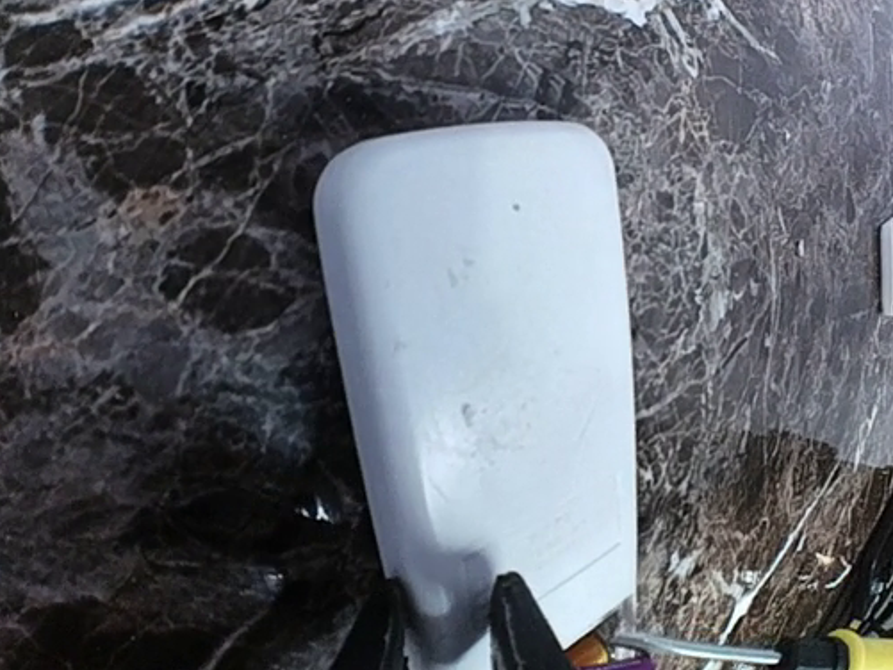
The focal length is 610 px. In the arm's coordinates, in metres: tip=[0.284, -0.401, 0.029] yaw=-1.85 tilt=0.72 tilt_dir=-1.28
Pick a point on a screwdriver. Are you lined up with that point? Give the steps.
Screwdriver: pixel (845, 665)
Spot straight below the gripper: (450, 600)
Error right in the picture ≈ 0.087 m
Error up in the picture ≈ -0.047 m
Picture right, in the arm's axes = (cos(yaw), sin(yaw)) = (cos(-1.85), sin(-1.85)) = (-0.276, -0.961)
Picture up, in the arm's axes = (-sin(yaw), cos(yaw)) = (0.961, -0.276)
Move = error right · picture right + error up · picture up = 0.087 · (-0.276, -0.961) + (-0.047) · (0.961, -0.276) = (-0.069, -0.071) m
Goal = tip + move = (0.284, -0.401) + (-0.069, -0.071) = (0.215, -0.472) m
Distance to move = √((-0.069)² + (-0.071)²) = 0.099 m
Lined up (within 0.02 m)? 0.099 ≥ 0.02, so no
